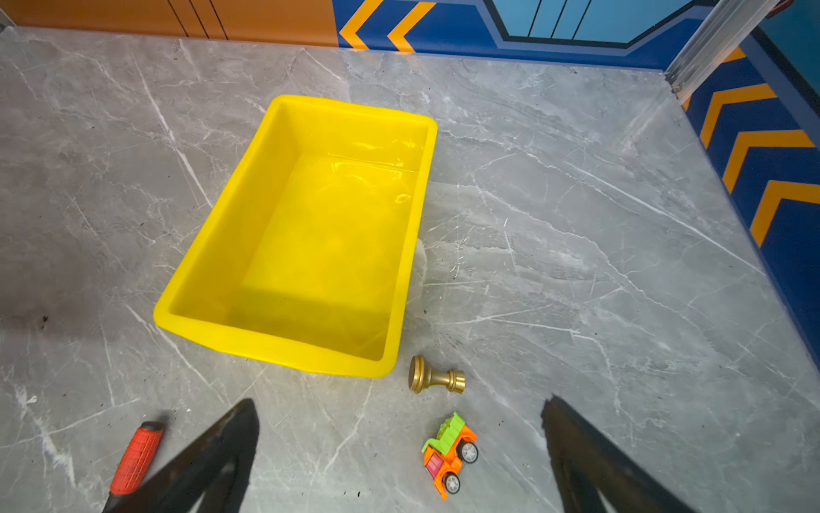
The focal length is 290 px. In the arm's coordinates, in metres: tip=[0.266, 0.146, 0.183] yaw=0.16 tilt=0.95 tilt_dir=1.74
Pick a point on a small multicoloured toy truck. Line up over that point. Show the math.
Small multicoloured toy truck: pixel (451, 449)
Spot straight below the gripper: (401, 411)
Error right in the image ≈ 0.038 m
Error up in the image ≈ -0.024 m
Image right, in the arm's axes = (cos(yaw), sin(yaw)) = (cos(0.16), sin(0.16)) = (0.987, 0.159)
Image up, in the arm's axes = (-sin(yaw), cos(yaw)) = (-0.159, 0.987)
Move = error right × image right + error up × image up = 0.038 × (0.987, 0.159) + (-0.024) × (-0.159, 0.987) = (0.041, -0.018) m
Goal = tip + move = (0.266, 0.146) + (0.041, -0.018) = (0.307, 0.128) m
Distance to move = √(0.041² + (-0.018)²) = 0.045 m
Already lined up (within 0.02 m)? 0.045 ≥ 0.02, so no
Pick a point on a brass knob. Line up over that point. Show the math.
Brass knob: pixel (425, 376)
Spot straight below the gripper: (401, 411)
Error right in the image ≈ 0.021 m
Error up in the image ≈ 0.023 m
Image right, in the arm's axes = (cos(yaw), sin(yaw)) = (cos(0.16), sin(0.16)) = (0.987, 0.159)
Image up, in the arm's axes = (-sin(yaw), cos(yaw)) = (-0.159, 0.987)
Move = error right × image right + error up × image up = 0.021 × (0.987, 0.159) + 0.023 × (-0.159, 0.987) = (0.017, 0.026) m
Goal = tip + move = (0.266, 0.146) + (0.017, 0.026) = (0.283, 0.172) m
Distance to move = √(0.017² + 0.026²) = 0.031 m
Already lined up (within 0.02 m)? 0.031 ≥ 0.02, so no
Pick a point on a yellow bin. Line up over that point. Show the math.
Yellow bin: pixel (286, 289)
Spot straight below the gripper: (401, 411)
Error right in the image ≈ -0.115 m
Error up in the image ≈ 0.104 m
Image right, in the arm's axes = (cos(yaw), sin(yaw)) = (cos(0.16), sin(0.16)) = (0.987, 0.159)
Image up, in the arm's axes = (-sin(yaw), cos(yaw)) = (-0.159, 0.987)
Move = error right × image right + error up × image up = -0.115 × (0.987, 0.159) + 0.104 × (-0.159, 0.987) = (-0.130, 0.084) m
Goal = tip + move = (0.266, 0.146) + (-0.130, 0.084) = (0.136, 0.230) m
Distance to move = √((-0.130)² + 0.084²) = 0.155 m
Already lined up (within 0.02 m)? 0.155 ≥ 0.02, so no
